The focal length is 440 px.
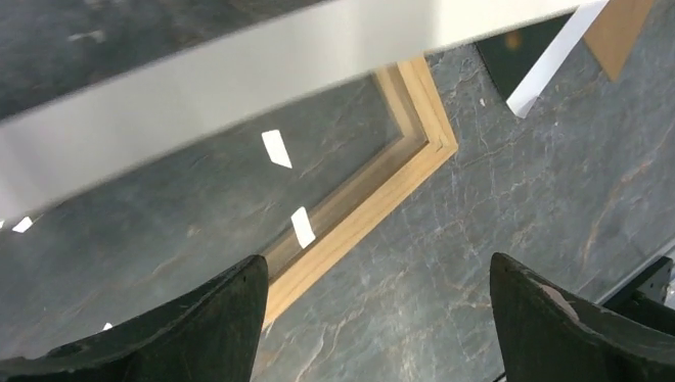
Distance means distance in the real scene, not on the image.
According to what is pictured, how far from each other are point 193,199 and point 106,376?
0.384 ft

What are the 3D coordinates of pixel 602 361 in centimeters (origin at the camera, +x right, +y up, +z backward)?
(4.3, -2.8, -6.6)

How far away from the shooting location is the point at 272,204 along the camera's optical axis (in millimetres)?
195

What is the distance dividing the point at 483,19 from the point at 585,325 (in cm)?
9.3

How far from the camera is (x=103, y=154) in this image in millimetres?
123

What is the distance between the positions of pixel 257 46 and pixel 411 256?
163 millimetres

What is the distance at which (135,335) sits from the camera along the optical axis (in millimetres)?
86

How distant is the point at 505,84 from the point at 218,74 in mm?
184

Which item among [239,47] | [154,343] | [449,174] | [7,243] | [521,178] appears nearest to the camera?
[154,343]

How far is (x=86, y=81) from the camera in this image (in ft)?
0.494

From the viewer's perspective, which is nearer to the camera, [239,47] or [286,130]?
[239,47]

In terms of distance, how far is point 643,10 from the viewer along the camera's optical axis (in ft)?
1.017

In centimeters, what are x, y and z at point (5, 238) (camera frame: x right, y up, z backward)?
(-10.5, -1.5, -15.0)

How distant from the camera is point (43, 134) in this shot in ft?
0.386

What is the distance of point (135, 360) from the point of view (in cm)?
7.2

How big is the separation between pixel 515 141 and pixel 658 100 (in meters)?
0.196

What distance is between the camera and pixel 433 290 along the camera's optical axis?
0.875 ft

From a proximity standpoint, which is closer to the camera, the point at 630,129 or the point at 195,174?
the point at 195,174

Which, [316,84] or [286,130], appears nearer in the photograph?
[316,84]

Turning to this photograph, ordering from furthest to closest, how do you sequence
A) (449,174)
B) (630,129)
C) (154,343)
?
(630,129), (449,174), (154,343)

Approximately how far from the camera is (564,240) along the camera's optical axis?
33.7 centimetres

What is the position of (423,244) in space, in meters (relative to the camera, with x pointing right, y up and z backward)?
(0.051, -0.031, -0.253)

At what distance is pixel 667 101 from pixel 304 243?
37.1 cm
